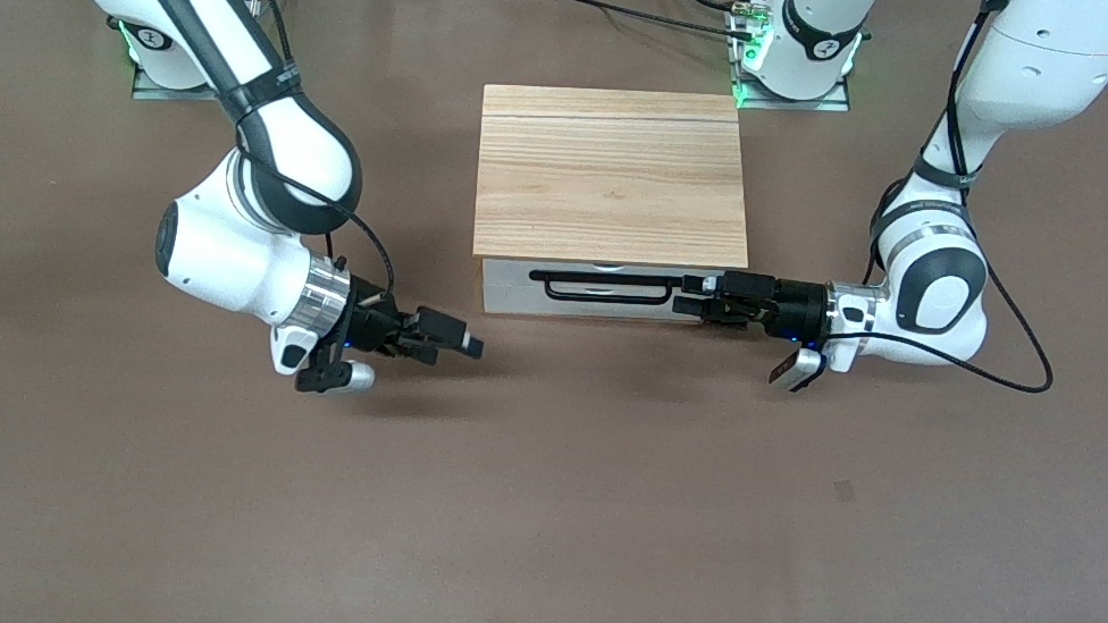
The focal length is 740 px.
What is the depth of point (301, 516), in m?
1.037
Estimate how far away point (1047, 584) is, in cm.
100.5
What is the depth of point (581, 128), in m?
0.990
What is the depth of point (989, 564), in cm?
101.6
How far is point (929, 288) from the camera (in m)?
0.810
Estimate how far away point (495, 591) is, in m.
1.006
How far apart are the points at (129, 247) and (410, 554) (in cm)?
65.8
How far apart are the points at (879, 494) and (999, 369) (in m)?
0.283
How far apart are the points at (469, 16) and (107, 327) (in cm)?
80.3
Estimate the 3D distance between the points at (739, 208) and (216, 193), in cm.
63.4
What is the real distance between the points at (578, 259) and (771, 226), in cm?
42.6
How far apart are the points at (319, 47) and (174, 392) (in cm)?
65.2
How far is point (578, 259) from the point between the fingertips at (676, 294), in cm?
13.3
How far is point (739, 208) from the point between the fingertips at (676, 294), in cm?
13.9
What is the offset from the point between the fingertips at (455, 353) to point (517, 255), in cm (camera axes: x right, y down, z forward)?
7.6, -12.3, 4.1
